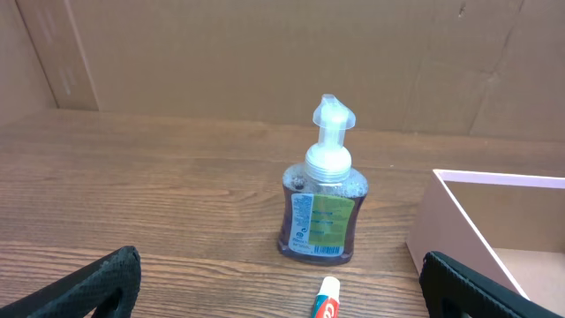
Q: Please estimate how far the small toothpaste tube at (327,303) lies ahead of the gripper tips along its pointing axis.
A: 3.8in.
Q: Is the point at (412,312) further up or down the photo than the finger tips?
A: The point at (412,312) is further down in the photo.
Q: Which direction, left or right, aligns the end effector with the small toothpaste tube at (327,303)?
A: The answer is right.
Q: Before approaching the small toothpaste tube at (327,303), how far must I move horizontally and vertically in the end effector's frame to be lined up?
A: You'd move 1.5in to the right and 5.8in down.
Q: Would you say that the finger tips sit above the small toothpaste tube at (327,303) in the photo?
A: Yes.
